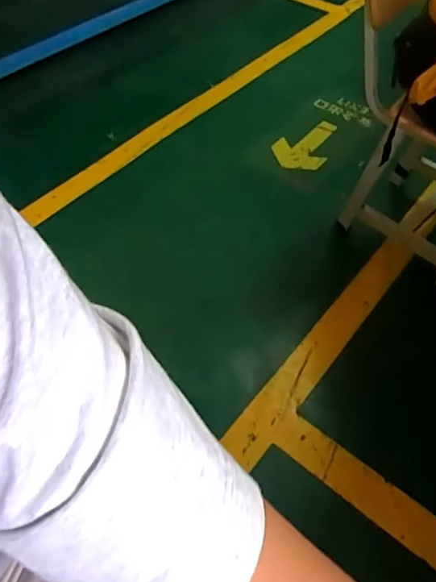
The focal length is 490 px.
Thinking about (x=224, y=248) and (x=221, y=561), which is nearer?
(x=221, y=561)

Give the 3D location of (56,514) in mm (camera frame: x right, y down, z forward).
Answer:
(-56, 75, 173)

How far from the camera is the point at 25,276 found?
16.8cm

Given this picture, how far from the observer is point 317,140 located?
1726mm

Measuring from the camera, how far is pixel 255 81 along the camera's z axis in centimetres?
195.2

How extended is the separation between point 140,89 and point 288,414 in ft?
4.67

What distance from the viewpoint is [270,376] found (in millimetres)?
1186

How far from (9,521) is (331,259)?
129.2cm

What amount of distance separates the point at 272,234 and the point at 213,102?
717mm

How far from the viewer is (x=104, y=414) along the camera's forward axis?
0.18 m

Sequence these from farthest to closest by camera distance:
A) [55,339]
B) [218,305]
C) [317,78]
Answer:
1. [317,78]
2. [218,305]
3. [55,339]

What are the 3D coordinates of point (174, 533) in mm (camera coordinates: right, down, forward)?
(-16, 88, 189)

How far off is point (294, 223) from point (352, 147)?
460mm

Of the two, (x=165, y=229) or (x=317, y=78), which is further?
(x=317, y=78)

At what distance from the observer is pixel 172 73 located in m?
1.97

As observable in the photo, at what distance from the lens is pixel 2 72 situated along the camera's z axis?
1517 mm

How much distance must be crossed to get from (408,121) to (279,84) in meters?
1.03

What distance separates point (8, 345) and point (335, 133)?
1767mm

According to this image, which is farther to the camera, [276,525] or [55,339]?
[276,525]

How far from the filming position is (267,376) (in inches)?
46.78

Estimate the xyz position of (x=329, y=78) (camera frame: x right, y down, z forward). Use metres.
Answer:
(0.452, -0.871, 1.926)

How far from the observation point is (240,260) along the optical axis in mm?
1421

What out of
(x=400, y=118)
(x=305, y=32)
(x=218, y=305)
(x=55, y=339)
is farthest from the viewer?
(x=305, y=32)
